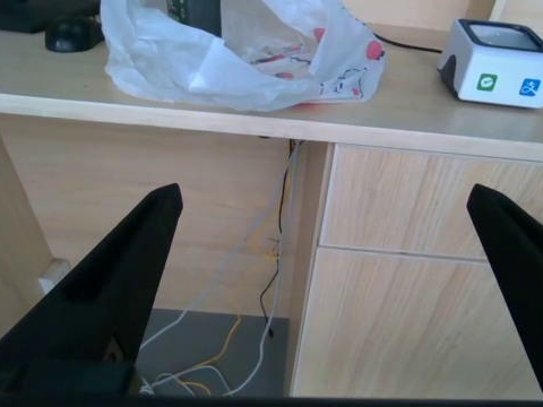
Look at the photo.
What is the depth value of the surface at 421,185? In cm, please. 36.2 cm
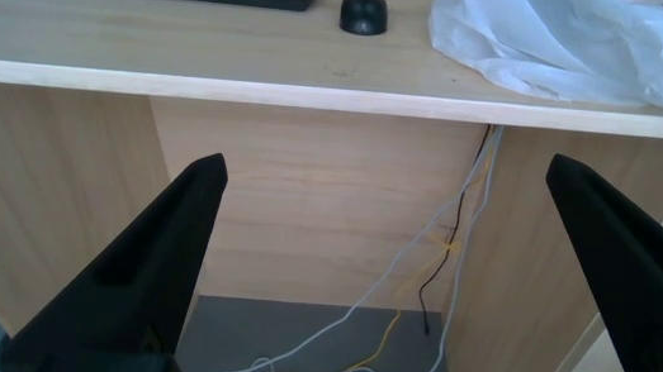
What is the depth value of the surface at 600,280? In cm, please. 9.9 cm
